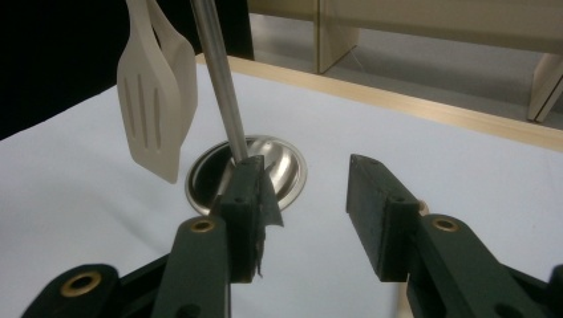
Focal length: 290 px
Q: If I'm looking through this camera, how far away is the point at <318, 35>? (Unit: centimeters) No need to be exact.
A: The point at <318, 35> sits about 182 centimeters away.
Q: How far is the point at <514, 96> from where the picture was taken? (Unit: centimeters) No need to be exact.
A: Its depth is about 168 centimeters.
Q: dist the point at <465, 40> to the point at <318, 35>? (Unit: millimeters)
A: It's about 811 millimeters.
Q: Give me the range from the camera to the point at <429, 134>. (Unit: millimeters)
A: The point at <429, 134> sits about 392 millimeters away.
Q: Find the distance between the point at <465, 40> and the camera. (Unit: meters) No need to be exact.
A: About 1.44 meters.
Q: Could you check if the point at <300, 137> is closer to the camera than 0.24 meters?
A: no
